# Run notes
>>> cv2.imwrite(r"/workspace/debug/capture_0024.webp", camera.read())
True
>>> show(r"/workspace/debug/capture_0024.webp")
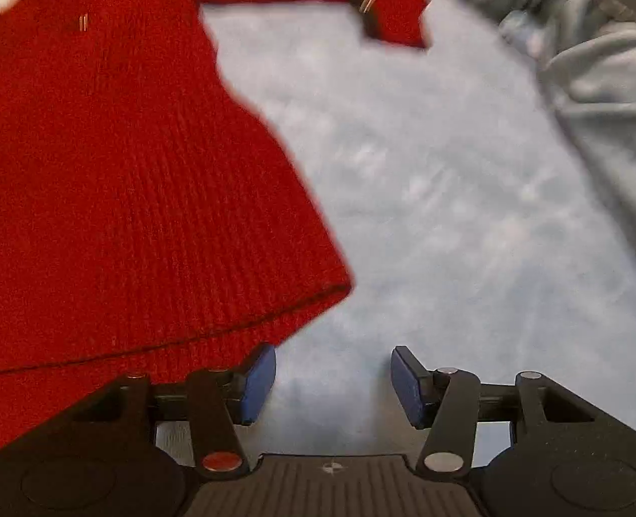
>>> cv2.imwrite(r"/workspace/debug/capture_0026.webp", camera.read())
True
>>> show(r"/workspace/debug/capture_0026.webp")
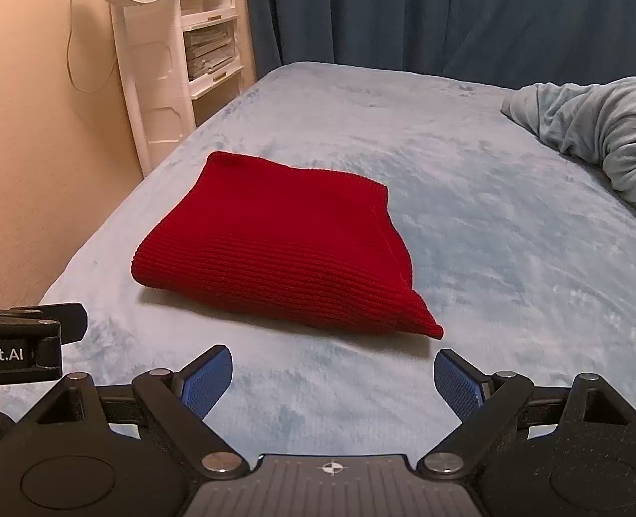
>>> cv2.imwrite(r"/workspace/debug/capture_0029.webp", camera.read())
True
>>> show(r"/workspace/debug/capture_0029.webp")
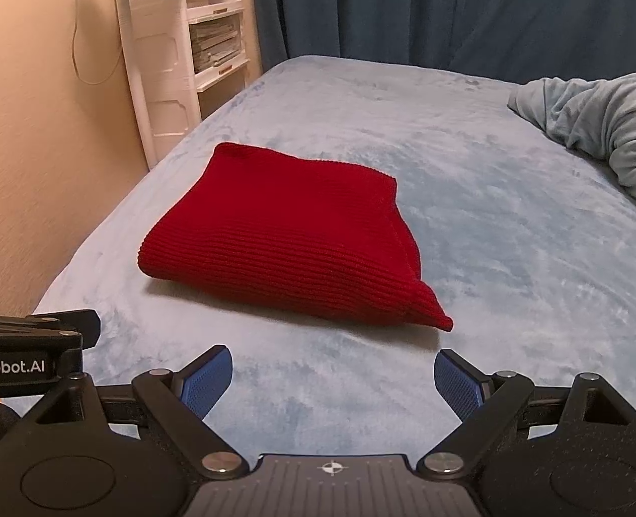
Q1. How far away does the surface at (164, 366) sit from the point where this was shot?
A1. 0.334 m.

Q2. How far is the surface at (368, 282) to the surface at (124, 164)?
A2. 1.108 m.

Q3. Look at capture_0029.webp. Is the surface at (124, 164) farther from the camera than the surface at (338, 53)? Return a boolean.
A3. False

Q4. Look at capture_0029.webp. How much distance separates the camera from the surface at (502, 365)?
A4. 0.340 m.

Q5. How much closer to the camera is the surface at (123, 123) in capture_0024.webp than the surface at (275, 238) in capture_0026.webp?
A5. 0.163 m.

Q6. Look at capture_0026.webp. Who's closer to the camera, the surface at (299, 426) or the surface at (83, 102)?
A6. The surface at (299, 426).

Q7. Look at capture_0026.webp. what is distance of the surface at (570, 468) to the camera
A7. 0.046 m.

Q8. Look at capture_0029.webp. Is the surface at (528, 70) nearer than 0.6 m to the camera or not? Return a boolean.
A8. False

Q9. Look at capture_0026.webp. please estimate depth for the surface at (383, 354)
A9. 0.366 m.

